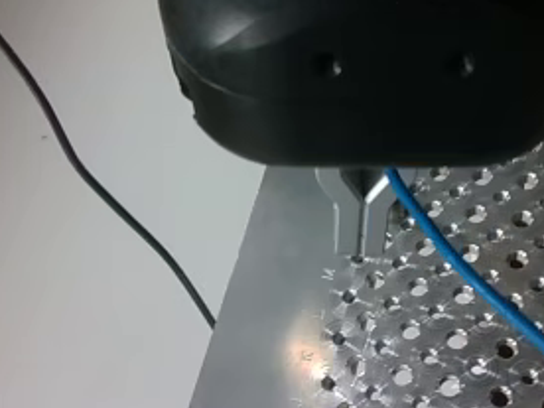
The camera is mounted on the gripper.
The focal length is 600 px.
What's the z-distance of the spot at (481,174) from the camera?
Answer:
about 11 in
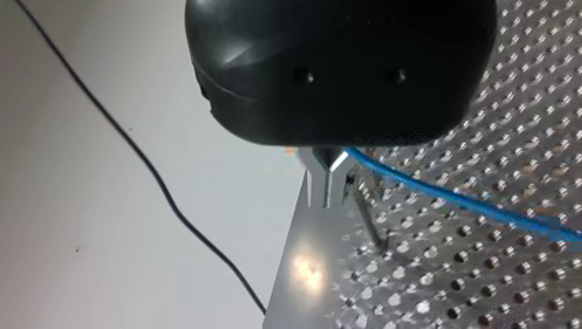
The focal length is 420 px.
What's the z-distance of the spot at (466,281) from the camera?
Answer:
about 11 in
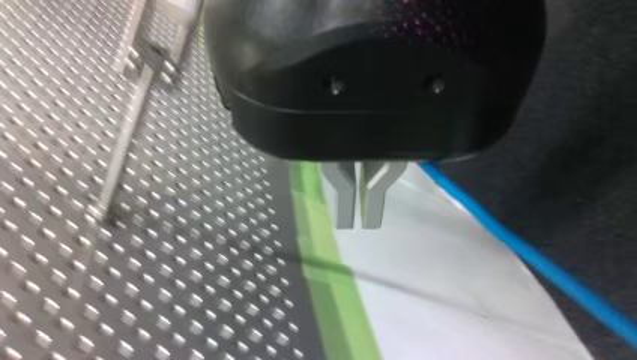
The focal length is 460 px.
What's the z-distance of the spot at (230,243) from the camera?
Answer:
about 14 in
